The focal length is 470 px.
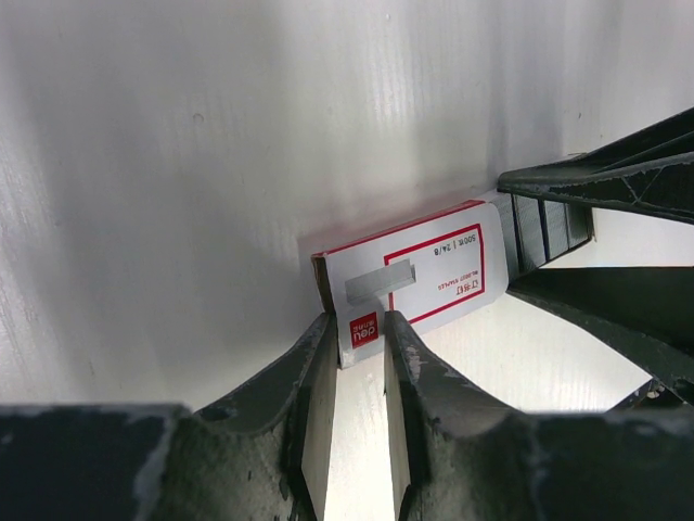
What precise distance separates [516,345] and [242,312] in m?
0.130

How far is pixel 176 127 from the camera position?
113mm

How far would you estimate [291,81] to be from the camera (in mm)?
126

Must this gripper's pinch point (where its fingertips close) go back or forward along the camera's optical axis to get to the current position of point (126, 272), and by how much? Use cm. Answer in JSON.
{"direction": "back", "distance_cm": 3.4}

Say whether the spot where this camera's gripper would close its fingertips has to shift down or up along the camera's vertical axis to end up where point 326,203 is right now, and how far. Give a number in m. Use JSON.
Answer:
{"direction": "up", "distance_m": 0.036}

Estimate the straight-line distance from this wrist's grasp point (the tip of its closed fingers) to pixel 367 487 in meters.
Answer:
0.072

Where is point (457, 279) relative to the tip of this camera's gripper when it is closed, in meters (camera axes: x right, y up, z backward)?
(0.034, 0.013, -0.009)

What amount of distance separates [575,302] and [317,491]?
106 millimetres

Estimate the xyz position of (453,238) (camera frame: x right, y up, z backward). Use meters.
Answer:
(0.036, 0.007, -0.154)

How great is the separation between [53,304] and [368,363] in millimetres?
95

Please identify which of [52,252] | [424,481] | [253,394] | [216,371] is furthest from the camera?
[216,371]

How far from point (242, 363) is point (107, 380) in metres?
0.035

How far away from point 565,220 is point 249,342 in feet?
0.440

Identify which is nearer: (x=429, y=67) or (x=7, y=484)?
(x=7, y=484)

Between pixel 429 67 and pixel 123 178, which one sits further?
pixel 429 67

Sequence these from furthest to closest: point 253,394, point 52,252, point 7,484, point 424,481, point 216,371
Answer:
point 216,371
point 52,252
point 253,394
point 424,481
point 7,484

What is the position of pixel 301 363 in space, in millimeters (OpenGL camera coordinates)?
(-9, -22, -99)

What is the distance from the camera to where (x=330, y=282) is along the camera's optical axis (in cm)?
13.6

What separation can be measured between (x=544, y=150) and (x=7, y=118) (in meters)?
0.175

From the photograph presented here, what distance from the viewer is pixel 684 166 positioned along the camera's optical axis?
0.109m

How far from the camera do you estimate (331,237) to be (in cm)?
14.3

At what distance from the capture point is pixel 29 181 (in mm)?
101

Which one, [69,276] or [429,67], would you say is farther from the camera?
[429,67]

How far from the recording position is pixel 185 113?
0.114 metres

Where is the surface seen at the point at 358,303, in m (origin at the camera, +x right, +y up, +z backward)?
(0.004, -0.013, -0.141)

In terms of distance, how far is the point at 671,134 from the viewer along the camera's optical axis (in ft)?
0.488

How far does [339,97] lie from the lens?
13.4 centimetres
